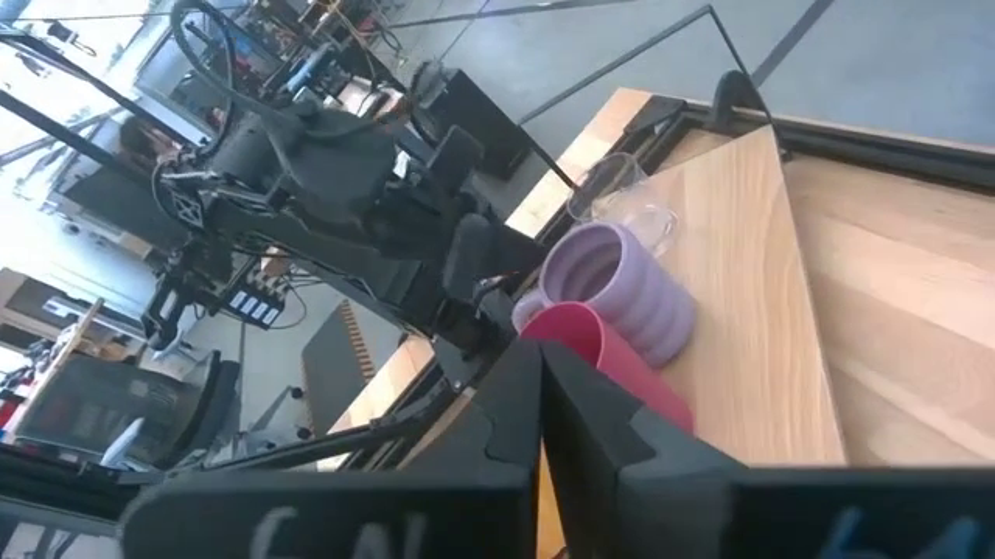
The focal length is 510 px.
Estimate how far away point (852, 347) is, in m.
0.36
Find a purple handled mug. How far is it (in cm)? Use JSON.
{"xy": [576, 274], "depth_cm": 41.6}
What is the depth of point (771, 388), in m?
0.34
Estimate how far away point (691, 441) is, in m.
0.06
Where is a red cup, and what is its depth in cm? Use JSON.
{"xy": [568, 325], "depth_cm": 34.3}
